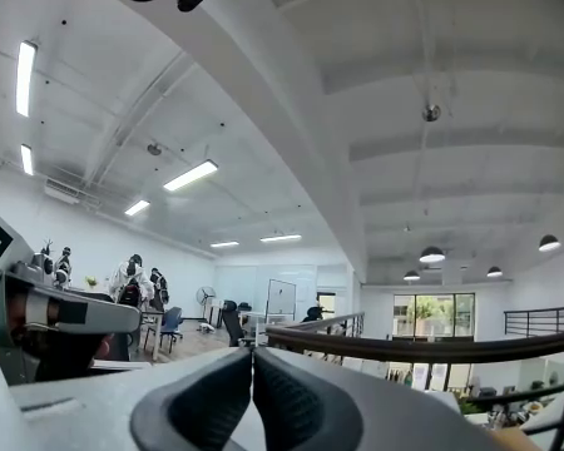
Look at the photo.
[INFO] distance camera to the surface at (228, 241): 6.0 m
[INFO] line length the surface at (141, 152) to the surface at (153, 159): 0.3 m
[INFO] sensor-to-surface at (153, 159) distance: 3.3 m
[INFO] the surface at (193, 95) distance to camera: 2.4 m
